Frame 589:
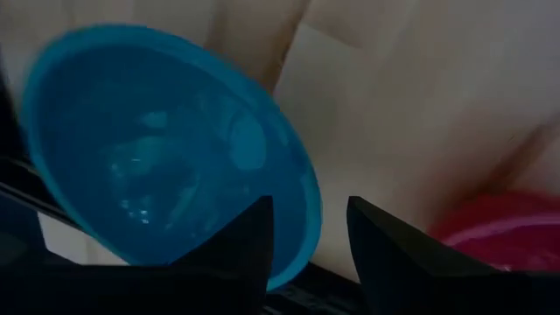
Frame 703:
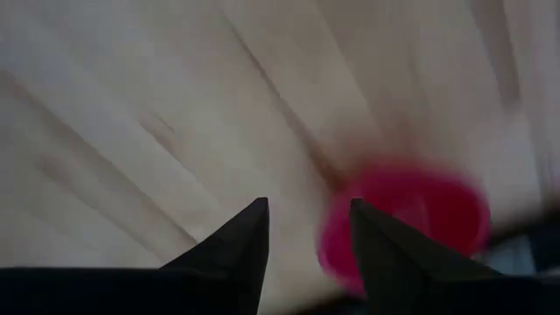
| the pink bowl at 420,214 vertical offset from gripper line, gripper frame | 5.5cm down. |
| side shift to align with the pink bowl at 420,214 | 9.1cm right. |
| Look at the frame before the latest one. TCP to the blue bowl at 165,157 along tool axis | 7.4cm. |
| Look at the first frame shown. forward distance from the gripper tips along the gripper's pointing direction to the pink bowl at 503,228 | 0.6cm. |
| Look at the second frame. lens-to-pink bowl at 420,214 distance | 20.5cm. |
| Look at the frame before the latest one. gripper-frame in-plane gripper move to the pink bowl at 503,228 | 8.4cm right; 1.4cm down. |
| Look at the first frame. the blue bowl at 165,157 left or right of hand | Left. |
